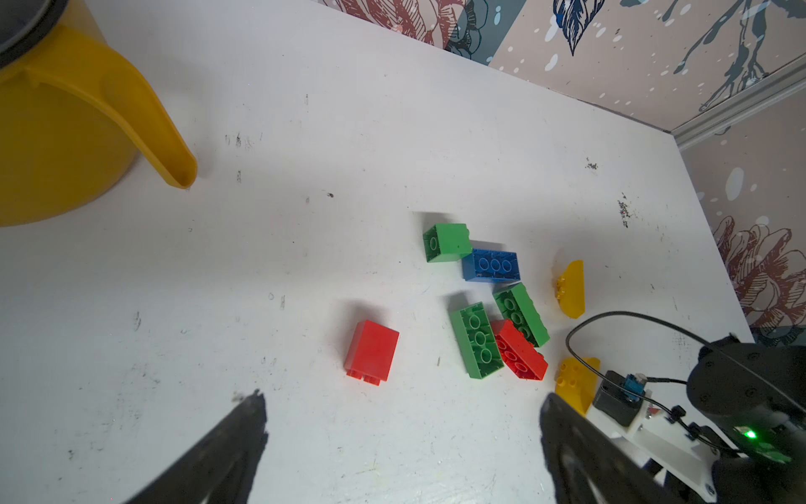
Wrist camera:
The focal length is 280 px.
**Question:** What distance is the long green brick at (475, 340) from the camera at?
**Answer:** About 28.3 cm.

**Question:** Which is nearer the fingertip pads, the yellow half-round or the blue brick at (490, 266)?
**Answer:** It's the blue brick.

**Question:** How far away along the pointing direction is the flat red brick at (519, 349) from the gripper fingertips?
**Answer:** Around 14.9 cm to go.

**Question:** Which direction and how far sideways to align the fingertips with the yellow plastic jug?
**Answer:** Roughly 19.3 cm left for the yellow plastic jug.

**Question:** Report the distance the square green brick at (446, 241) lies ahead of the fingertips along the gripper's heading.
**Answer:** 20.0 cm more.

**Question:** Tell me whether the flat red brick at (519, 349) sits left of the fingers. Answer yes or no.
**Answer:** no

